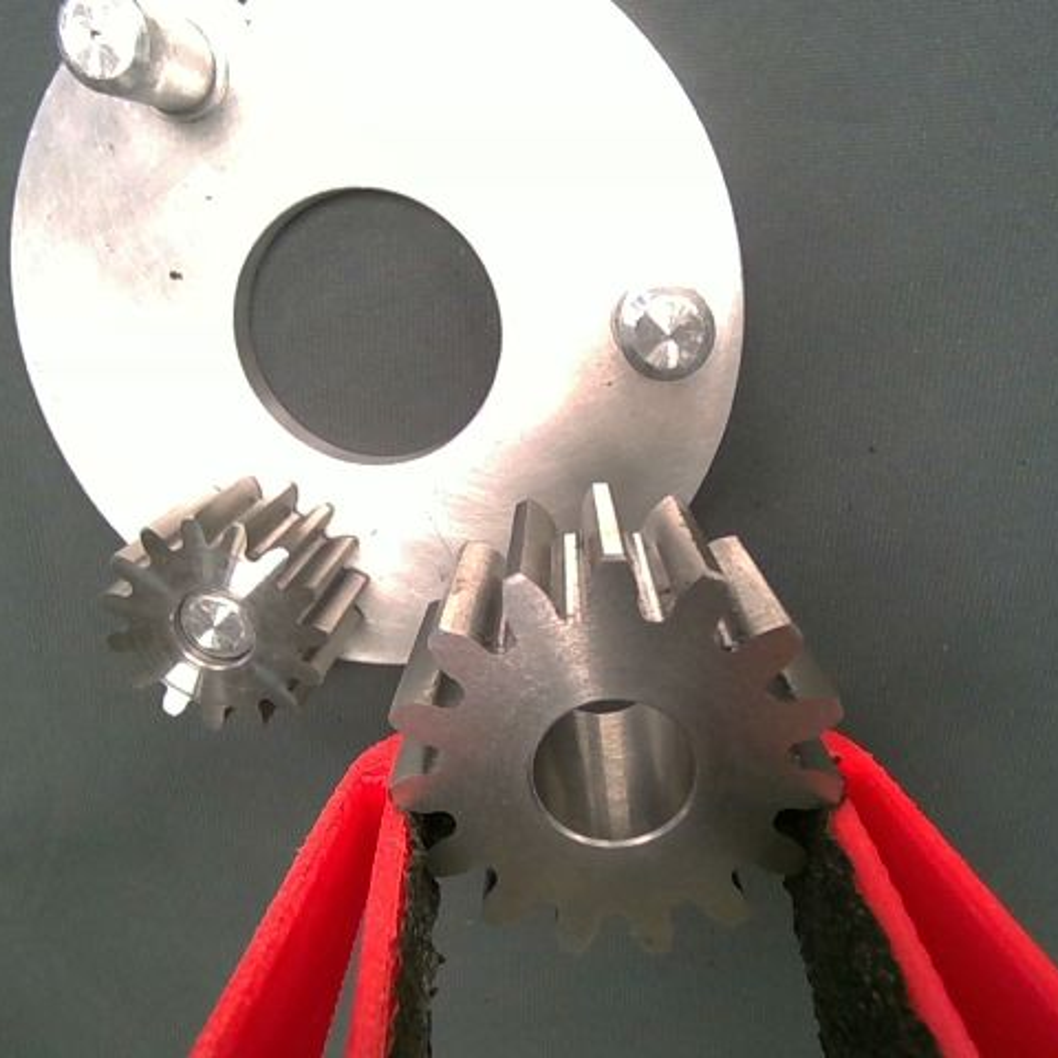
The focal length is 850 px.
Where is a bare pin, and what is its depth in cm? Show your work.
Location: (666, 333)
Opposite edges: (613, 333), (715, 333)
Span in pixels = 715 − 613 = 102 px
True span ≈ 1.7 cm
Depth = focal length × true span ÷ span in pixels = 850 × 1.7 ÷ 102 = 14.2 cm
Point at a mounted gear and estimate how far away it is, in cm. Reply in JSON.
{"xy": [223, 624], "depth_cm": 14.6}
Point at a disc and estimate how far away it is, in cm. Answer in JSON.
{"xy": [567, 201], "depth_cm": 14.3}
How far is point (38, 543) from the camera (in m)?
0.18
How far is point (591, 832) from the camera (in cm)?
8.1
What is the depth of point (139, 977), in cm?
22.2
